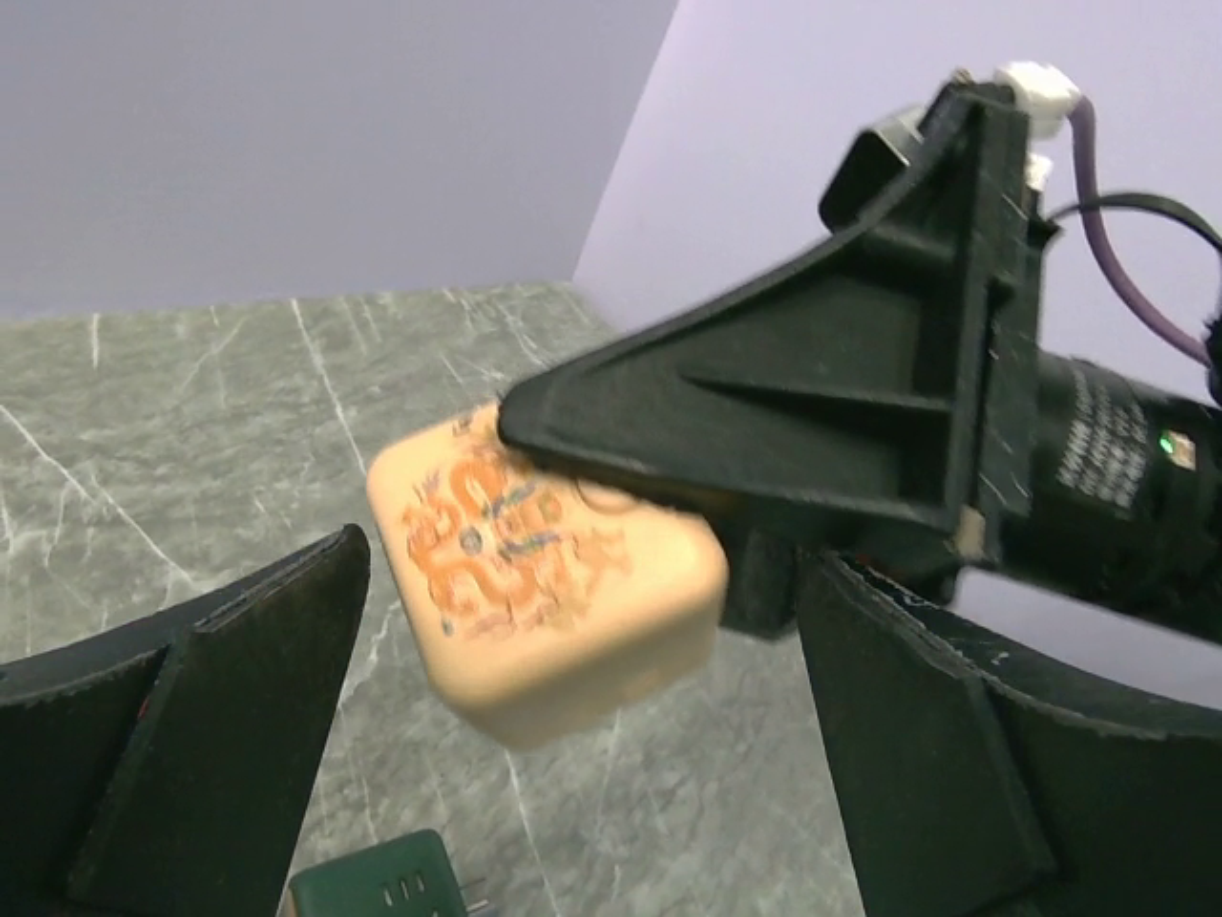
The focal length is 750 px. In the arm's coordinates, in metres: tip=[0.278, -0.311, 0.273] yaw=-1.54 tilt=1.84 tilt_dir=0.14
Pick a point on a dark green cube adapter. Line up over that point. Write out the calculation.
Dark green cube adapter: pixel (401, 877)
Going straight down, the gripper lands at: (578, 552)
Gap right in the picture ≈ 0.003 m
Gap up in the picture ≈ 0.028 m (measured in the arm's xy plane; from this camera angle, the point appears below the landing spot)
Picture right, in the arm's axes = (cos(yaw), sin(yaw)) = (cos(-1.54), sin(-1.54)) = (0.031, -1.000)
Picture up, in the arm's axes = (-sin(yaw), cos(yaw)) = (1.000, 0.031)
Move = gap right × picture right + gap up × picture up = 0.003 × (0.031, -1.000) + 0.028 × (1.000, 0.031) = (0.028, -0.002) m
New position = tip + move = (0.278, -0.311) + (0.028, -0.002) = (0.306, -0.313) m
Length of the move = √(0.028² + (-0.002)²) = 0.028 m
Lined up before the move (within 0.02 m)? 0.028 ≥ 0.02, so no
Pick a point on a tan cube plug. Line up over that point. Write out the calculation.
Tan cube plug: pixel (562, 597)
Going straight down, the gripper lands at: (578, 552)
Gap right in the picture ≈ -0.004 m
Gap up in the picture ≈ -0.020 m
Picture right, in the arm's axes = (cos(yaw), sin(yaw)) = (cos(-1.54), sin(-1.54)) = (0.031, -1.000)
Picture up, in the arm's axes = (-sin(yaw), cos(yaw)) = (1.000, 0.031)
Move = gap right × picture right + gap up × picture up = -0.004 × (0.031, -1.000) + (-0.020) × (1.000, 0.031) = (-0.020, 0.003) m
New position = tip + move = (0.278, -0.311) + (-0.020, 0.003) = (0.258, -0.308) m
Length of the move = √((-0.020)² + 0.003²) = 0.02022 m
Lined up before the move (within 0.02 m)? 0.02022 ≥ 0.02, so no
